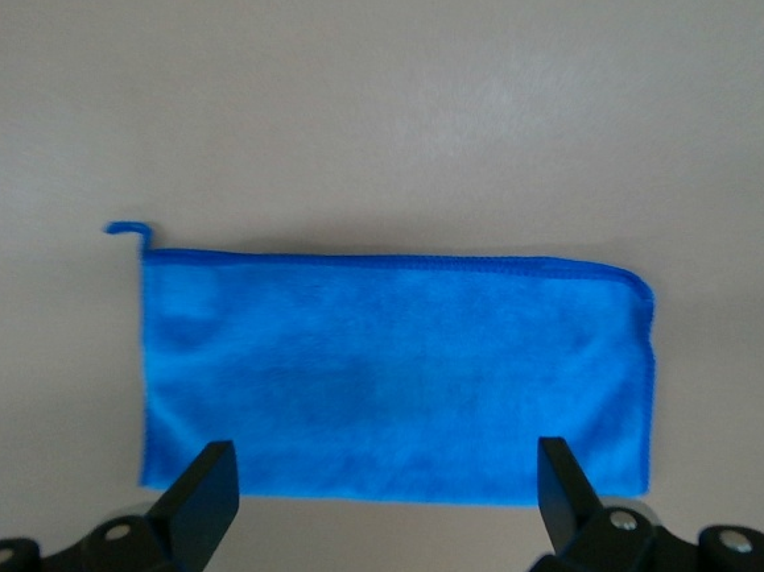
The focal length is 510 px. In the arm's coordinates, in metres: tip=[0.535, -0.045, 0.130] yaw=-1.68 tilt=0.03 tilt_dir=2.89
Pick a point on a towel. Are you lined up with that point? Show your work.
Towel: at (392, 374)
Going straight down, the gripper lands at: (401, 336)
Gap right in the image ≈ -0.006 m
Gap up in the image ≈ -0.023 m
Image right, in the arm's axes = (cos(yaw), sin(yaw)) = (cos(-1.68), sin(-1.68)) = (-0.109, -0.994)
Image up, in the arm's axes = (-sin(yaw), cos(yaw)) = (0.994, -0.109)
Move = gap right × image right + gap up × image up = -0.006 × (-0.109, -0.994) + (-0.023) × (0.994, -0.109) = (-0.022, 0.008) m
Target = tip + move = (0.535, -0.045) + (-0.022, 0.008) = (0.513, -0.037) m
Length of the move = √((-0.022)² + 0.008²) = 0.023 m
Lined up (within 0.02 m)? 0.023 ≥ 0.02, so no
